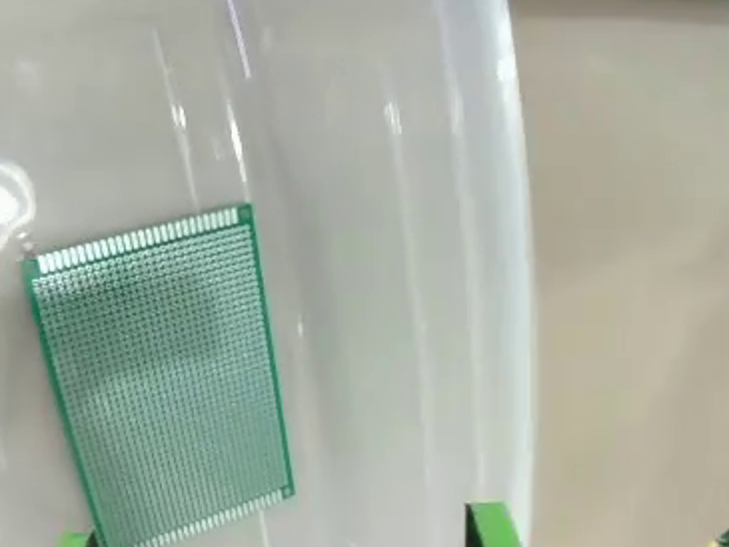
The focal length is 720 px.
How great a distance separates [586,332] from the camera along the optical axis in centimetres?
37.2

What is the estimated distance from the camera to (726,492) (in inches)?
20.96

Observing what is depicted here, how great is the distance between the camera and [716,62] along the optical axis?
397 mm

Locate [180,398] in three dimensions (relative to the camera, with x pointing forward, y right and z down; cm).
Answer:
(24.9, -6.5, 4.4)

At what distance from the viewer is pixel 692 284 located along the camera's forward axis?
0.424m

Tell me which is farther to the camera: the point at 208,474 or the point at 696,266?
the point at 696,266

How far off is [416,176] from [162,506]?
0.152 metres

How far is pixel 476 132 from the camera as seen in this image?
180mm

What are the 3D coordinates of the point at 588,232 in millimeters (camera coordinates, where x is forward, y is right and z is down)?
(355, 113, -22)

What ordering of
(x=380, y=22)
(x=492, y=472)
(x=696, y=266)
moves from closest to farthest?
(x=380, y=22) < (x=492, y=472) < (x=696, y=266)

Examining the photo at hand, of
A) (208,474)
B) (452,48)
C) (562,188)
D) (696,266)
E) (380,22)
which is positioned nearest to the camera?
(452,48)

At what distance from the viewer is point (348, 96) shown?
22.3 centimetres

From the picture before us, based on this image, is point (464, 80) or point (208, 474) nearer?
point (464, 80)

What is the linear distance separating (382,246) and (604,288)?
18.6 cm

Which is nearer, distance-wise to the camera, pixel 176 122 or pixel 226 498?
pixel 176 122

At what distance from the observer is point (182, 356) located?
24.6 cm

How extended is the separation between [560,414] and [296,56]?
0.234m

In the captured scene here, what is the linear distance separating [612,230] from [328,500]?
7.86 inches

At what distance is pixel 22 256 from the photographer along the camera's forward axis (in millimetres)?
208

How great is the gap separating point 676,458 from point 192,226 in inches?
15.16

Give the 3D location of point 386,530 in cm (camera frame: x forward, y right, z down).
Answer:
(27.4, 1.0, 10.1)

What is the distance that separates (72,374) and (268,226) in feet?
0.280

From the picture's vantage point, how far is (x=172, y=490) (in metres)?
0.254
